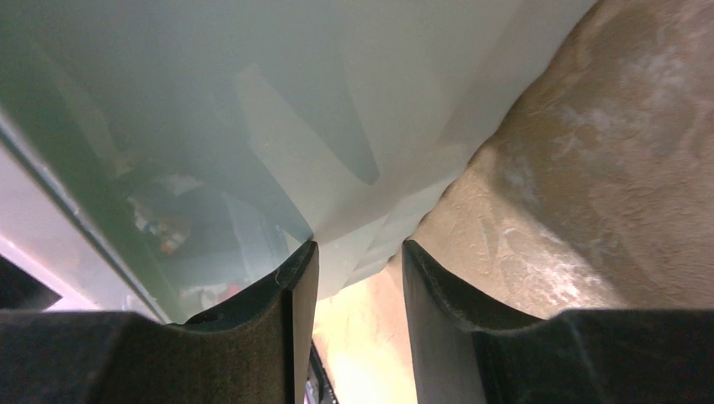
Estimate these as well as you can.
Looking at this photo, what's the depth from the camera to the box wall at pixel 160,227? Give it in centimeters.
10.2
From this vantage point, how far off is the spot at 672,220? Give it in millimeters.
99
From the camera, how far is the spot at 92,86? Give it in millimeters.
65
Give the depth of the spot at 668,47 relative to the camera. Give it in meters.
0.092
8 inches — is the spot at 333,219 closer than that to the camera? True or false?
True.
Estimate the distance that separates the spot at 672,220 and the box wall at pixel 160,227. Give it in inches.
5.6
